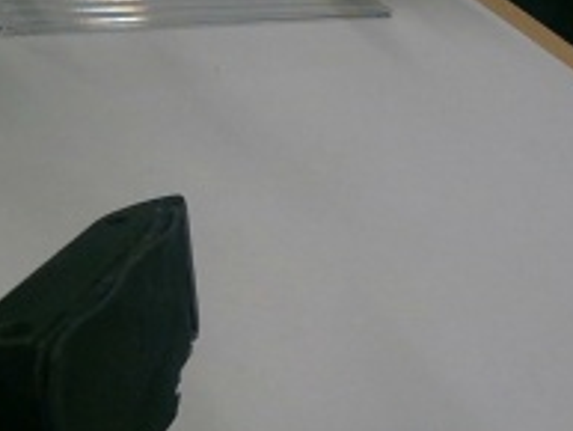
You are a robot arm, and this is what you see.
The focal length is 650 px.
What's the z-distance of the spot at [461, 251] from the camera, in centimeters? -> 27.3 centimeters.
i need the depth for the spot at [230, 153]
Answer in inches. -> 11.2 inches.
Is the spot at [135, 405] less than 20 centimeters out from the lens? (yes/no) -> Yes.
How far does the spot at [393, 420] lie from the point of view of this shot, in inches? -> 8.1 inches.
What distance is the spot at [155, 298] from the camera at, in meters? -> 0.083 meters.
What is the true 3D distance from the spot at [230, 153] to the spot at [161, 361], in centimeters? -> 20.5 centimeters.
